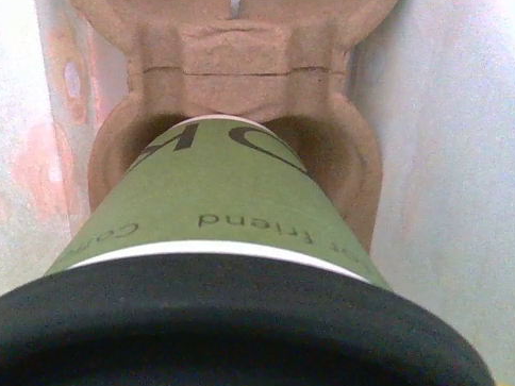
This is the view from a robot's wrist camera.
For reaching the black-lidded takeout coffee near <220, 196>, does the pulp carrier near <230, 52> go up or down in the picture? Down.
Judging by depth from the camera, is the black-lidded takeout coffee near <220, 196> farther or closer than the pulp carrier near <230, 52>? Closer.
